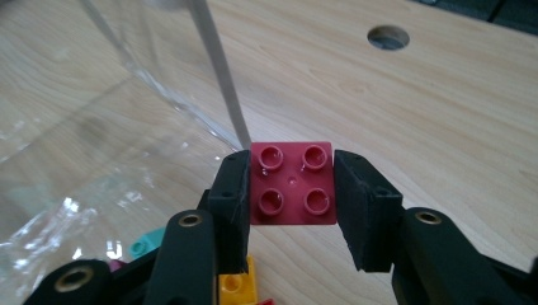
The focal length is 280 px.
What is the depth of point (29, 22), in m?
0.427
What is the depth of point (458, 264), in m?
0.053
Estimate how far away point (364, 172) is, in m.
0.084
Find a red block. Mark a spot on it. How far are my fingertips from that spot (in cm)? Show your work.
Where the fingertips would meet: pixel (290, 173), depth ≈ 11.2 cm
Red block: pixel (292, 181), depth ≈ 10.6 cm
Forward = object depth - fingertip depth = 10.6 - 11.2 = -0.6 cm
Right of the fingertips ≈ 0.0 cm
Down from the fingertips ≈ 0.2 cm
Distance = √(forward² + right² + down²) = √((-0.6)² + 0.0² + 0.2²) = 0.6 cm
